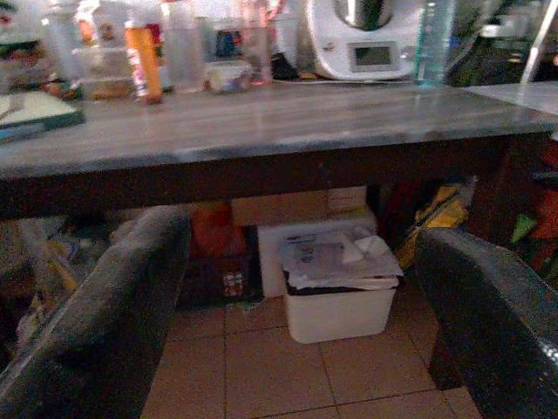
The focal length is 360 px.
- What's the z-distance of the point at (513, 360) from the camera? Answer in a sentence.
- Along the camera's viewing axis, the point at (513, 360) is 0.06 m out.
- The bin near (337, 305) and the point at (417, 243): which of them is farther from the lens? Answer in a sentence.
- Between the bin near (337, 305) and the point at (417, 243), the object deeper in the scene is the bin near (337, 305).
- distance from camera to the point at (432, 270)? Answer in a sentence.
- From where the picture was taken, the point at (432, 270) is about 0.10 m away.
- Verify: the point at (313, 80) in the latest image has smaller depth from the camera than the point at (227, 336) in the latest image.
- Yep
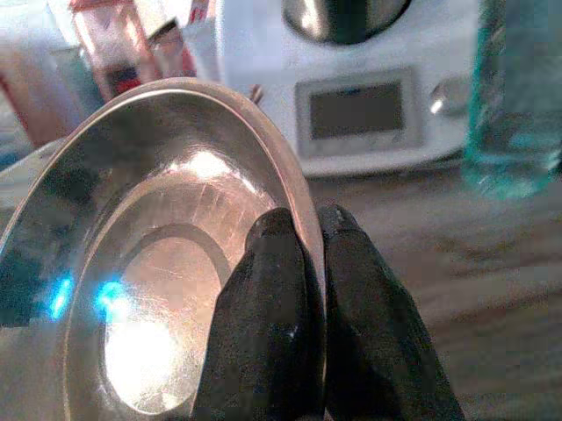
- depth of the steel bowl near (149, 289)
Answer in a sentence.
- The distance from the camera to the steel bowl near (149, 289) is 0.15 m.
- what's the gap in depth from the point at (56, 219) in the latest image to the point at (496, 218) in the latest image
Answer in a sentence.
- Compared with the point at (56, 219) in the latest image, the point at (496, 218) in the latest image is farther from the lens by 0.09 m.
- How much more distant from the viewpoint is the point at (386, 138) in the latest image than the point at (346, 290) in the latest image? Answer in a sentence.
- The front-to-back separation from the point at (346, 290) in the latest image back to the point at (386, 138) in the latest image is 0.26 m.
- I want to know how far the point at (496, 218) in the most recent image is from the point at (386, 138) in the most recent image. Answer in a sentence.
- The point at (386, 138) in the most recent image lies at a distance from the point at (496, 218) in the most recent image of about 0.11 m.
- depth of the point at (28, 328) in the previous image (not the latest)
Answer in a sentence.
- The range from the camera to the point at (28, 328) in the previous image (not the latest) is 1.02 m.
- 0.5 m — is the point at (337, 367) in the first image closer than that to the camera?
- Nope
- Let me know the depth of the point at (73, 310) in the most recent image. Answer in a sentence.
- The point at (73, 310) in the most recent image lies at roughly 0.17 m from the camera.
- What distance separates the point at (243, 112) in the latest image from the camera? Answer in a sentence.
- Seen from the camera, the point at (243, 112) in the latest image lies at a depth of 0.10 m.
